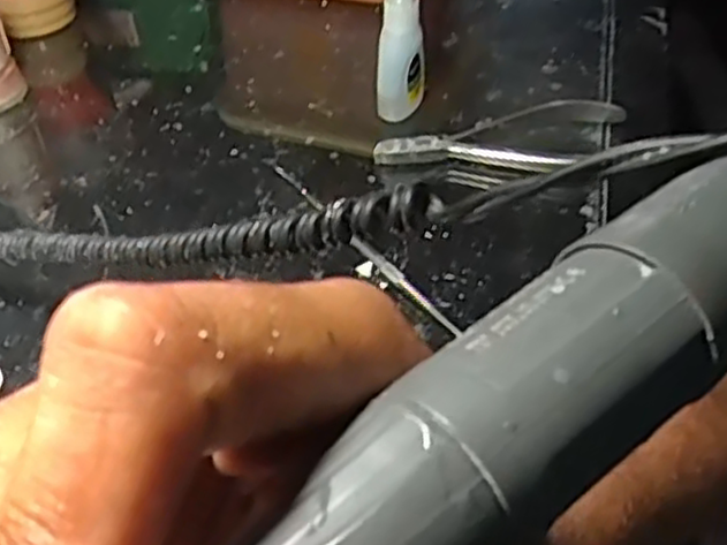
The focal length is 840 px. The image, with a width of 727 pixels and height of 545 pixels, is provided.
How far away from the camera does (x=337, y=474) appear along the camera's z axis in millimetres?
103

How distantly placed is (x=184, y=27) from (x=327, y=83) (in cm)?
19.7

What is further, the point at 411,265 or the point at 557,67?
the point at 557,67

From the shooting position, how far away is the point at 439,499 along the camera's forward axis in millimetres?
99

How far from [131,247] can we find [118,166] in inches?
7.53

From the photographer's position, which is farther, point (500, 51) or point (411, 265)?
point (500, 51)

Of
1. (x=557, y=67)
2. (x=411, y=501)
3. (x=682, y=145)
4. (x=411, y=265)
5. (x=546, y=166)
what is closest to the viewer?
(x=411, y=501)

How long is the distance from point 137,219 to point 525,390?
1.077 feet

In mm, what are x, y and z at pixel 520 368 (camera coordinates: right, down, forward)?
(20, 12, 111)

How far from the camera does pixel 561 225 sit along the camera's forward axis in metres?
0.392

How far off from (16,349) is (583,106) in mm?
295

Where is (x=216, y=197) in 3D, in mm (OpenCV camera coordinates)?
(-73, -37, 412)

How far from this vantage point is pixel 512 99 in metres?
0.466

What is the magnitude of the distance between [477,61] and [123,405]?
1.444 feet

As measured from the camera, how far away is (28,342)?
1.146 ft

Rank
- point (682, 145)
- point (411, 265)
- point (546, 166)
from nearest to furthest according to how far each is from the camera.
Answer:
1. point (682, 145)
2. point (411, 265)
3. point (546, 166)

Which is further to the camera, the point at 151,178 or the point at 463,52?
the point at 463,52

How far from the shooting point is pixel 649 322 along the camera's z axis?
0.384 ft

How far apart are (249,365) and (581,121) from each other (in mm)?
371

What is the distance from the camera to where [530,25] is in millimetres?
526

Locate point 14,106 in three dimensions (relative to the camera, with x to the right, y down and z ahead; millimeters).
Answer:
(-207, -99, 486)

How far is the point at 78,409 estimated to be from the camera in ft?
0.283

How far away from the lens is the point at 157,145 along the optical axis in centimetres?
44.8
